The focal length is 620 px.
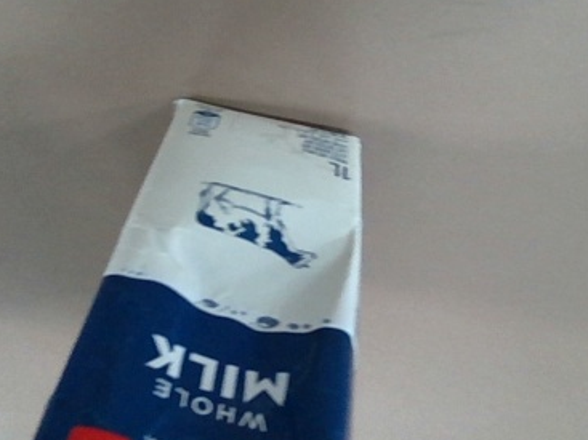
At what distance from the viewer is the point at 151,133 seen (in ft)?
0.87

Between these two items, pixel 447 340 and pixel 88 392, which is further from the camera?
pixel 447 340

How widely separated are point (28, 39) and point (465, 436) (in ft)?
1.04

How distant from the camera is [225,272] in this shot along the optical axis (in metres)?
0.17

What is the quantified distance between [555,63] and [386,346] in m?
0.16

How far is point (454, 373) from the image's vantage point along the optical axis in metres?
0.34

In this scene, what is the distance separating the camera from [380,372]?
342 mm

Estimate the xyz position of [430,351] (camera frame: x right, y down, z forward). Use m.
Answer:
(0.071, 0.070, 0.333)

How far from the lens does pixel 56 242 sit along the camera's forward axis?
0.30m

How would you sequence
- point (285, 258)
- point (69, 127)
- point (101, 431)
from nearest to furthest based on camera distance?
point (101, 431) → point (285, 258) → point (69, 127)

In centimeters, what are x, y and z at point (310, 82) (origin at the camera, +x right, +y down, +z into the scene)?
(0.6, -5.4, 25.2)

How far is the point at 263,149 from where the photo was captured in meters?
0.23

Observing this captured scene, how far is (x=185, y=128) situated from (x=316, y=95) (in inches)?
2.21

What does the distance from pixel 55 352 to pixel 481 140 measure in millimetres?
250

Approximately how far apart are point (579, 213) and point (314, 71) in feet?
0.44

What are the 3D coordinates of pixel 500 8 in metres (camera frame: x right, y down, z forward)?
(0.073, -0.076, 0.237)

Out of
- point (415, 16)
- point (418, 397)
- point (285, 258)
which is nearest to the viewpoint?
point (285, 258)

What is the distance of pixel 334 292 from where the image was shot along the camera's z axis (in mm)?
178

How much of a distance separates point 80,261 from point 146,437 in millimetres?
193

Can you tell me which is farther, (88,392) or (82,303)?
(82,303)

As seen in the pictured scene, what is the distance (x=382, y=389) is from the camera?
350mm

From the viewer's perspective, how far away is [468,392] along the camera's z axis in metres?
0.35
